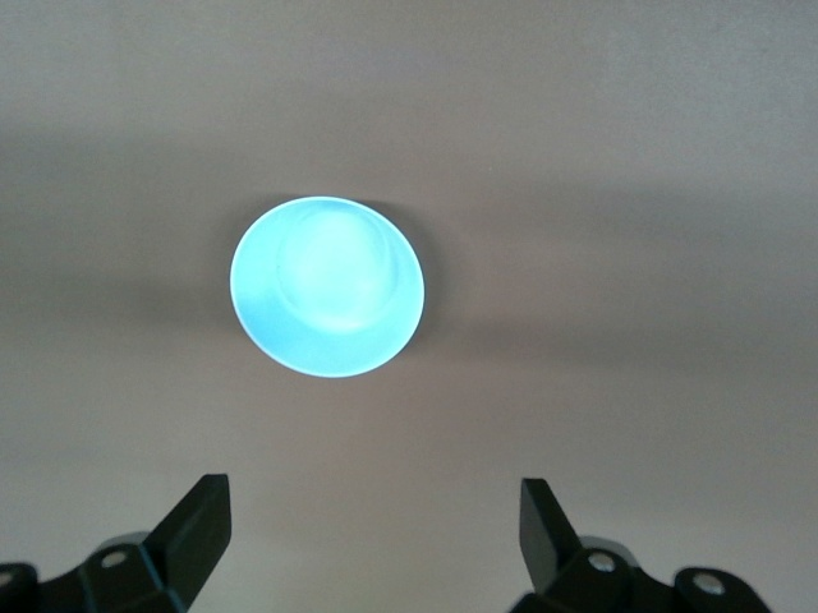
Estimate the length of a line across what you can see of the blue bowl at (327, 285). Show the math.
Actual span ≈ 12.0 cm
Opposite edges: (230, 287), (424, 287)
Span in pixels = 424 − 230 = 194 px
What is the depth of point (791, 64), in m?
0.29
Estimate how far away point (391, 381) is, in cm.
37.9
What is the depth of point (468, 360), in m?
0.37
